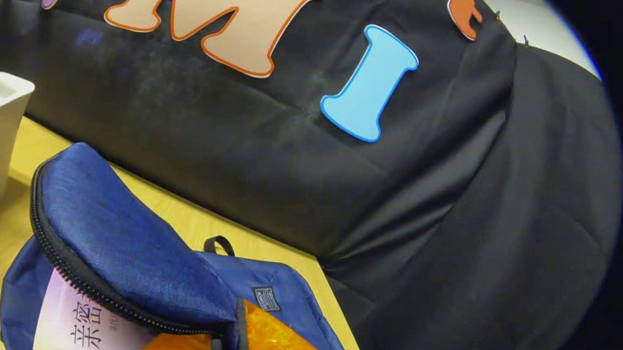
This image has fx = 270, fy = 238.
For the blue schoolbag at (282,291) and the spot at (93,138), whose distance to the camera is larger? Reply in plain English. Of the blue schoolbag at (282,291) and the spot at (93,138), the one farther from the camera is the spot at (93,138).
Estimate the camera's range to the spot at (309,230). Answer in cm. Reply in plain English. The estimated depth of the spot at (309,230) from the camera is 67.9 centimetres.
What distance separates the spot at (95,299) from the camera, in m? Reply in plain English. The z-distance from the camera to the spot at (95,299) is 0.070 metres.
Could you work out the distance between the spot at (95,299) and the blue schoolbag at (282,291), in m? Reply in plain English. The straight-line distance between the spot at (95,299) and the blue schoolbag at (282,291) is 0.284 metres.
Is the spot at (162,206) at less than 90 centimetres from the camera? yes
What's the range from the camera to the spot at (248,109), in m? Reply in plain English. Measured from the camera, the spot at (248,109) is 0.516 metres away.
